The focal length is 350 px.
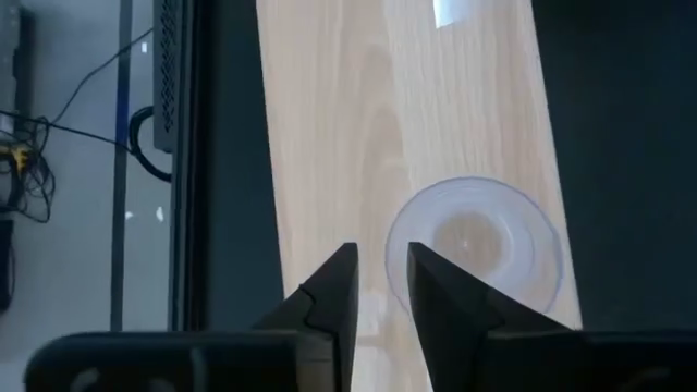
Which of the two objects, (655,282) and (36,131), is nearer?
(655,282)

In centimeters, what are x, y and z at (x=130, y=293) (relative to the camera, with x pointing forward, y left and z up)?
(138.6, 87.7, -37.3)

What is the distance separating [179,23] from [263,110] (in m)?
0.125

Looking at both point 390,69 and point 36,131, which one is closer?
point 390,69

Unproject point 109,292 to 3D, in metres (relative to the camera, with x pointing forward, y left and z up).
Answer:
(1.425, 0.987, -0.380)

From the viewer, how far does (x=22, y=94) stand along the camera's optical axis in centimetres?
159.4

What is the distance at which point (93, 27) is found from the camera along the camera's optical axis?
4.930ft

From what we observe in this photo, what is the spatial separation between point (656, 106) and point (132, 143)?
1.217 metres

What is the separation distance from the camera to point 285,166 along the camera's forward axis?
0.266 m

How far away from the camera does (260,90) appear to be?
327mm

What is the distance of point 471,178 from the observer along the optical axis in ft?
0.708

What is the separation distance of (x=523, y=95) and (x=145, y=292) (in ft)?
5.003

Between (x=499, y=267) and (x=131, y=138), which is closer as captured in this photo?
(x=499, y=267)

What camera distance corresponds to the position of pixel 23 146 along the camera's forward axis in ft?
5.170

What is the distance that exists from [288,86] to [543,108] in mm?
177

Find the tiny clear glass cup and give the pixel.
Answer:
(478,256)

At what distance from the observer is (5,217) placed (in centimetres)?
159.0

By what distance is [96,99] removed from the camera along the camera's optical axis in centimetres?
148.1
